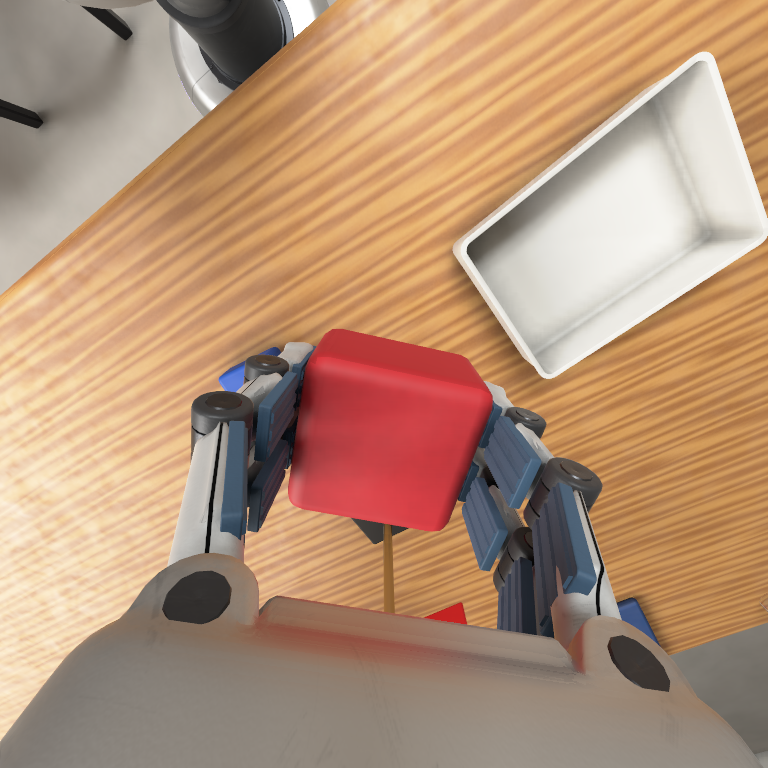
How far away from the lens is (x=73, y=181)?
114.6 cm

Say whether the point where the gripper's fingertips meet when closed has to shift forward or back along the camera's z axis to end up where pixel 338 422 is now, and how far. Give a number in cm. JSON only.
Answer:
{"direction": "back", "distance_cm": 2.1}

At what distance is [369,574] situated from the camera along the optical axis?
2.431 feet

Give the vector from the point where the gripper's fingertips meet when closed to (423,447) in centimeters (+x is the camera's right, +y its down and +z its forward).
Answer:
(1.4, 0.6, -1.7)

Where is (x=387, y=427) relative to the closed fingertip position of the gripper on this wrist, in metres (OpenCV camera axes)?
(0.000, -0.002, -0.020)

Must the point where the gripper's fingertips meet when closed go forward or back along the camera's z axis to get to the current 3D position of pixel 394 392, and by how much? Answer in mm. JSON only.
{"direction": "back", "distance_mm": 26}

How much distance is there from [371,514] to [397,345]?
7.2cm

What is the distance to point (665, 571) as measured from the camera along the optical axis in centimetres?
74.2

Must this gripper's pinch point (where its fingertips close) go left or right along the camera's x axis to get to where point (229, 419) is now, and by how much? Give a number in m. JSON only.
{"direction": "left", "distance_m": 0.039}

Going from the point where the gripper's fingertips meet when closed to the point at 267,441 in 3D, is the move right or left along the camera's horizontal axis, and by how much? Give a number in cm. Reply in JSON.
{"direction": "left", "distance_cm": 3.5}

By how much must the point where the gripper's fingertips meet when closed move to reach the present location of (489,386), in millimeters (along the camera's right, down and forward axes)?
(45, -17, 2)

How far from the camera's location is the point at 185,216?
477 mm

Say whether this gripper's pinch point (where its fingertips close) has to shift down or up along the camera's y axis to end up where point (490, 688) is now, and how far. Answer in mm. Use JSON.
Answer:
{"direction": "down", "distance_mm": 18}

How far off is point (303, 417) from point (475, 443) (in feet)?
0.216

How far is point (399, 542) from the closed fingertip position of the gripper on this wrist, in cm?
63.8

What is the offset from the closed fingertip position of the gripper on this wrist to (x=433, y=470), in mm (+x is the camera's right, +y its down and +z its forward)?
(18, 15, -13)

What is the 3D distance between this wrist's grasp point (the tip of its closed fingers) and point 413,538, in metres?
0.632

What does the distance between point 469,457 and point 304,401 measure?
2.62 inches

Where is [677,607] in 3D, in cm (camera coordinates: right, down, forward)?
(66.9, 50.9, 78.6)

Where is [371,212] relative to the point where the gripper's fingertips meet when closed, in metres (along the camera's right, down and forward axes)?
(-0.018, -0.255, 0.329)
